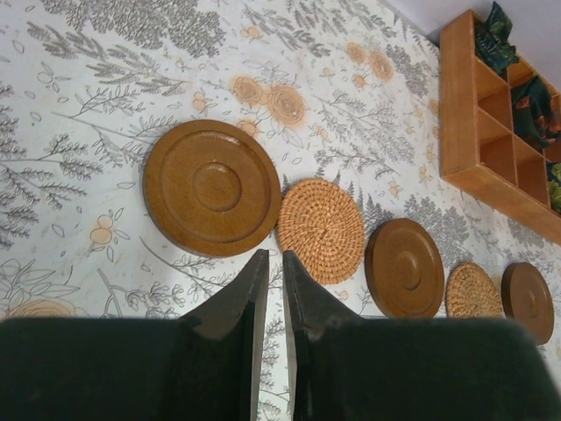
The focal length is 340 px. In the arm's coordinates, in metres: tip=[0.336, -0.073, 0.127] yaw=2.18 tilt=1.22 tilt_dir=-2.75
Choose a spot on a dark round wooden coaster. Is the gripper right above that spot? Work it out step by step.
Dark round wooden coaster: pixel (213, 196)
Where the gripper would land: (193, 280)
Offset right in the picture ~ 0.009 m
Offset up in the picture ~ 0.063 m
Picture right, in the arm's axes = (cos(yaw), sin(yaw)) = (cos(2.18), sin(2.18)) = (-0.572, 0.820)
Picture up, in the arm's axes = (-sin(yaw), cos(yaw)) = (-0.820, -0.572)
Move = offset right * picture right + offset up * picture up = 0.009 * (-0.572, 0.820) + 0.063 * (-0.820, -0.572) = (-0.057, -0.029) m
Target = tip + move = (0.336, -0.073) + (-0.057, -0.029) = (0.279, -0.102) m
Distance to move = sqrt((-0.057)**2 + (-0.029)**2) = 0.064 m
Lined up (within 0.02 m)? 0.064 >= 0.02, so no
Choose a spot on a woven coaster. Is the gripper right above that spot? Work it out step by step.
Woven coaster: pixel (320, 219)
Where the gripper would land: (193, 280)
Offset right in the picture ~ 0.111 m
Offset up in the picture ~ 0.061 m
Picture right, in the arm's axes = (cos(yaw), sin(yaw)) = (cos(2.18), sin(2.18)) = (-0.572, 0.820)
Picture up, in the arm's axes = (-sin(yaw), cos(yaw)) = (-0.820, -0.572)
Move = offset right * picture right + offset up * picture up = 0.111 * (-0.572, 0.820) + 0.061 * (-0.820, -0.572) = (-0.114, 0.056) m
Target = tip + move = (0.336, -0.073) + (-0.114, 0.056) = (0.222, -0.017) m
Distance to move = sqrt((-0.114)**2 + 0.056**2) = 0.127 m
Lined up (within 0.02 m)? 0.127 >= 0.02, so no
